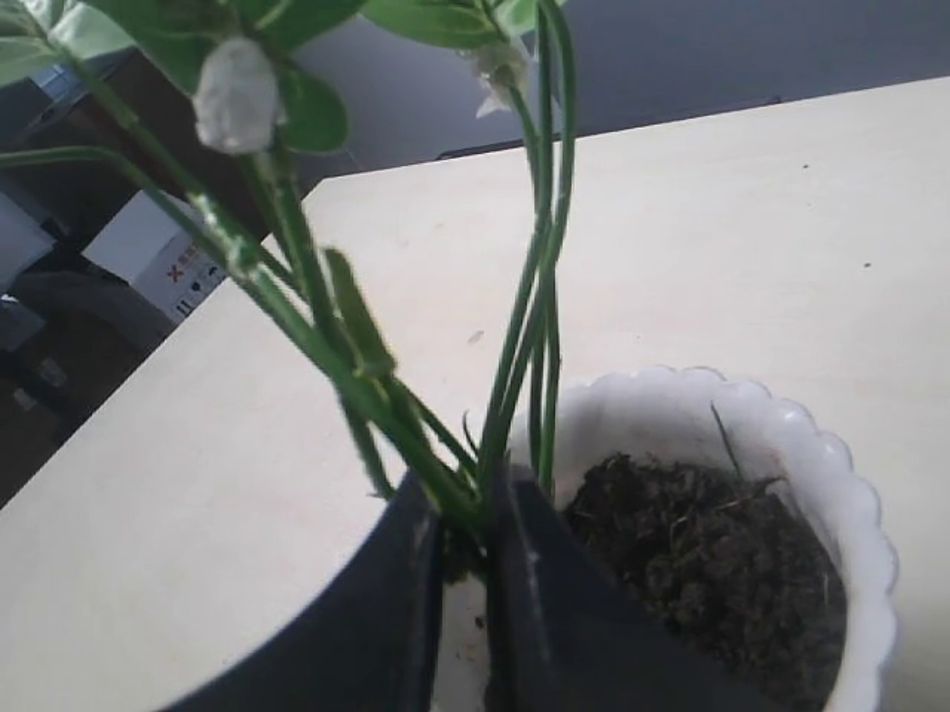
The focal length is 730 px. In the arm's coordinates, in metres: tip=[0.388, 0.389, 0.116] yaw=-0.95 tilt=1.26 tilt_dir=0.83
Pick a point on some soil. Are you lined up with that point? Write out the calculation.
Soil: at (713, 571)
Spot straight below the gripper: below the picture
Error right in the picture ≈ 0.019 m
Error up in the picture ≈ 0.022 m
Picture right, in the arm's axes = (cos(yaw), sin(yaw)) = (cos(-0.95), sin(-0.95)) = (0.582, -0.813)
Picture up, in the arm's axes = (-sin(yaw), cos(yaw)) = (0.813, 0.582)
Move = error right × picture right + error up × picture up = 0.019 × (0.582, -0.813) + 0.022 × (0.813, 0.582) = (0.029, -0.003) m
New position = tip + move = (0.388, 0.389) + (0.029, -0.003) = (0.417, 0.386) m
Distance to move = √(0.029² + (-0.003)²) = 0.029 m
Lined up (within 0.02 m)? 0.029 ≥ 0.02, so no
